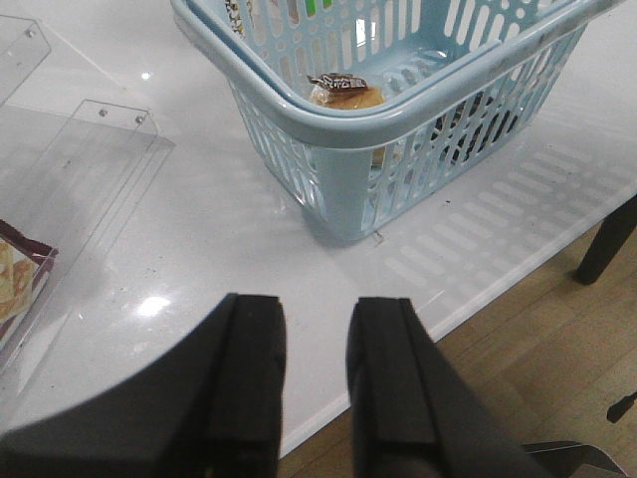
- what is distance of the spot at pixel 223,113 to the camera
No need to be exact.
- 547 mm
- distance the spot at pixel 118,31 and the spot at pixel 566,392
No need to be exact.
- 1119 mm
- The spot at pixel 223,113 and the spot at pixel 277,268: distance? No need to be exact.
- 210 mm
